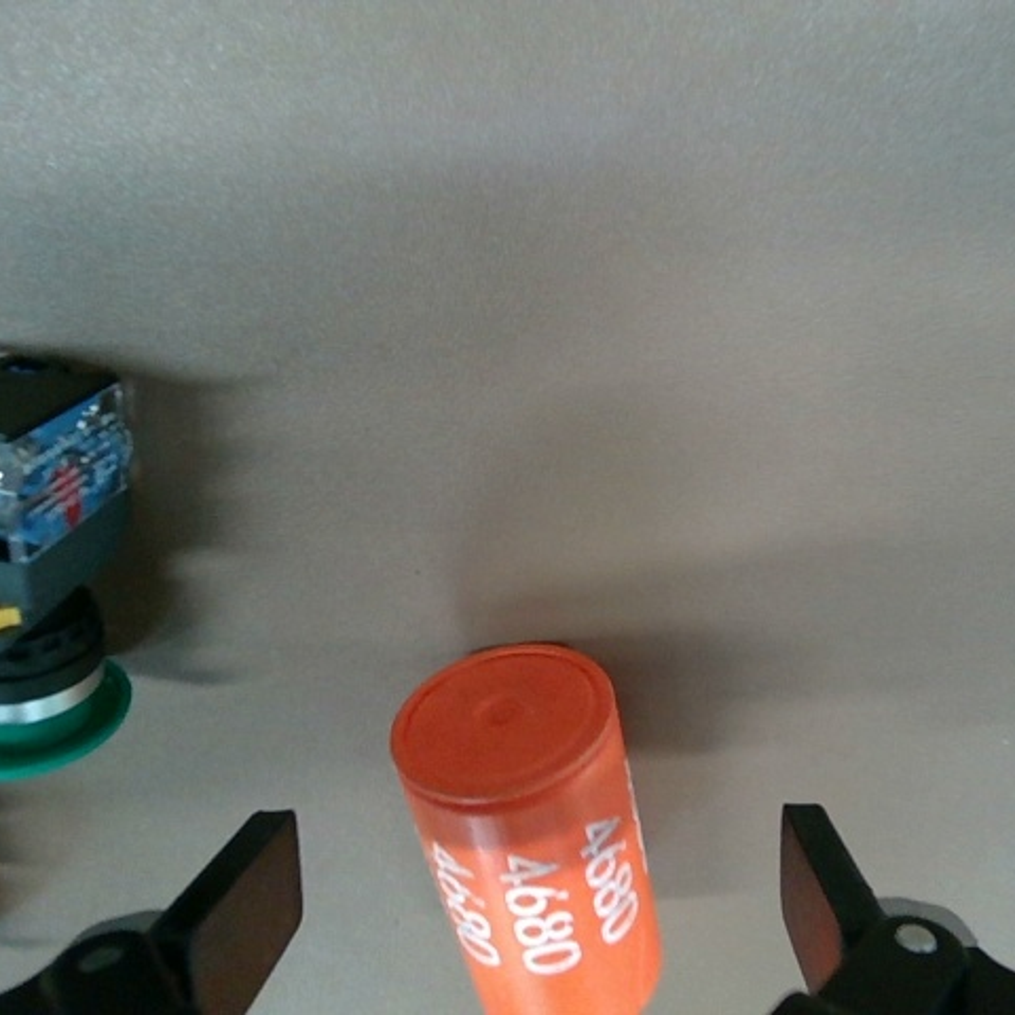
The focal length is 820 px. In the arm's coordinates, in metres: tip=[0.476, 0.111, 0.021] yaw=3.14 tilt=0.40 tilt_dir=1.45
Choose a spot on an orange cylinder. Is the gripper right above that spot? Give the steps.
Orange cylinder: at (527, 836)
Going straight down, the gripper lands at: (545, 826)
Error right in the picture ~ -0.003 m
Error up in the picture ~ 0.007 m
Picture right, in the arm's axes = (cos(yaw), sin(yaw)) = (cos(3.14), sin(3.14)) = (-1.000, 0.002)
Picture up, in the arm's axes = (-sin(yaw), cos(yaw)) = (-0.002, -1.000)
Move = error right * picture right + error up * picture up = -0.003 * (-1.000, 0.002) + 0.007 * (-0.002, -1.000) = (0.003, -0.007) m
Target = tip + move = (0.476, 0.111) + (0.003, -0.007) = (0.479, 0.104) m
Distance to move = sqrt(0.003**2 + (-0.007)**2) = 0.008 m
Lined up (within 0.02 m)? 0.008 < 0.02, so yes
